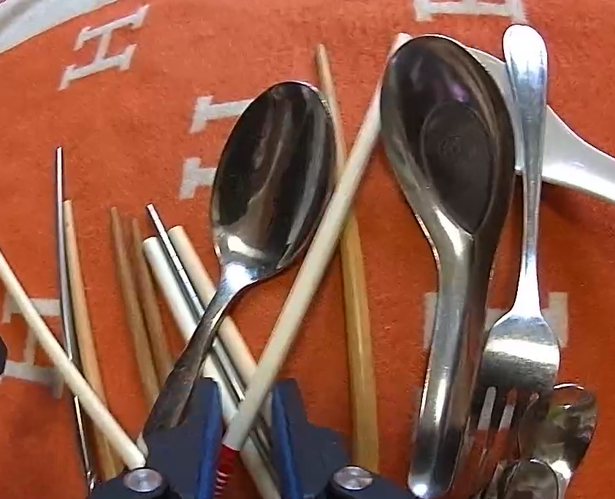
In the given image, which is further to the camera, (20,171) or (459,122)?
(20,171)

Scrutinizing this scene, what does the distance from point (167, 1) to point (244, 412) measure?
0.17 metres

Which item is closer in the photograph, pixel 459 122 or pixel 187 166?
pixel 459 122

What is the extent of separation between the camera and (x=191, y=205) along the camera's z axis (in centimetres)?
13.6

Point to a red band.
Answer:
(226,471)

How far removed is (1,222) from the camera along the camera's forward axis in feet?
0.52

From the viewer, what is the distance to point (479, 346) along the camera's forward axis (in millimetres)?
101

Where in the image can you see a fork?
(525, 236)

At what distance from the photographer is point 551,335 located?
0.10m

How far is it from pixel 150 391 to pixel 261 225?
0.06m

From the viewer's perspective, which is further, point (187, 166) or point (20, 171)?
point (20, 171)

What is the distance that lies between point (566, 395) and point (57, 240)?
0.548 ft

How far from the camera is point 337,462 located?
8.3cm

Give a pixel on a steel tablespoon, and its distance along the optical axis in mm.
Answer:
(269, 178), 127 mm

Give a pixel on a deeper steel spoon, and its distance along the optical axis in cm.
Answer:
(448, 149), 11.3 cm

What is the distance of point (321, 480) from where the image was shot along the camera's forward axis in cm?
7.8

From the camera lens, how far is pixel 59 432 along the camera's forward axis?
12.4cm

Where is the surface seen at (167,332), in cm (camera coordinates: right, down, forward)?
(-4.1, 2.4, 12.6)

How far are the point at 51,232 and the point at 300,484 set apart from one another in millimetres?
130

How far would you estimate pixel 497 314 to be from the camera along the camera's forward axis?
0.348ft

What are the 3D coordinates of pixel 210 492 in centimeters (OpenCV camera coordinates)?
(-1.7, 4.6, 7.4)
